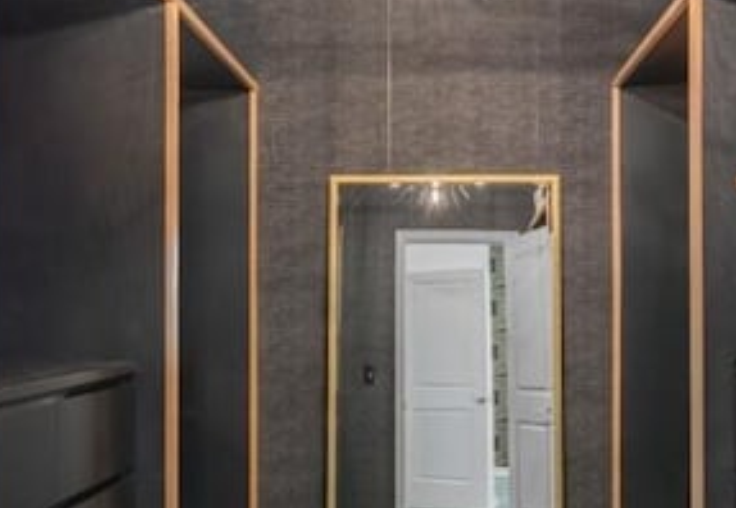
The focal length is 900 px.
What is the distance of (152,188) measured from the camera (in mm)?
2181

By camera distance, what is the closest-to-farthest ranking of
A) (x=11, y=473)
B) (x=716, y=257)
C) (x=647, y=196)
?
(x=11, y=473) < (x=716, y=257) < (x=647, y=196)

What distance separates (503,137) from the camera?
10.7ft

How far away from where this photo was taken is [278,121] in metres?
3.38

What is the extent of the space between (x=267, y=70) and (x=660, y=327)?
5.52 ft

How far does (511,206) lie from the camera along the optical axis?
3.23 m

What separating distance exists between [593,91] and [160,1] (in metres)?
1.67

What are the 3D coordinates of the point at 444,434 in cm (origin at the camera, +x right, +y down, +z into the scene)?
(28, 65, 318)

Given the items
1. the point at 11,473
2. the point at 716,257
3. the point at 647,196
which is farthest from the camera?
the point at 647,196

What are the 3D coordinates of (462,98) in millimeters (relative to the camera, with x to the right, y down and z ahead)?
(352, -562, 3310)

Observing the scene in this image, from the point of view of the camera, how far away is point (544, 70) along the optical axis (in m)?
3.28

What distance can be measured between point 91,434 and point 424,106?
6.19 ft

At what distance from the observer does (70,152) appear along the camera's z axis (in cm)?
210

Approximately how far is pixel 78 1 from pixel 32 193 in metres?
0.44

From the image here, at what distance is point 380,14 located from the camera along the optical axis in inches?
133

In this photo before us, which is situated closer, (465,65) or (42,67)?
(42,67)

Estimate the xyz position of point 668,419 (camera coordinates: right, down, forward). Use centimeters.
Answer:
(98, 54, 286)

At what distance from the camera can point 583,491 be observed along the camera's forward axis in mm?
3167

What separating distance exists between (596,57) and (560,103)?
21cm

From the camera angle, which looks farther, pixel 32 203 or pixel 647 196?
pixel 647 196

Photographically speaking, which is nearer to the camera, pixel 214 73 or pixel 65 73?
pixel 65 73

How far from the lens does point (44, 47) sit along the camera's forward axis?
86.0 inches

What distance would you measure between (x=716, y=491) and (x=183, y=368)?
78.0 inches
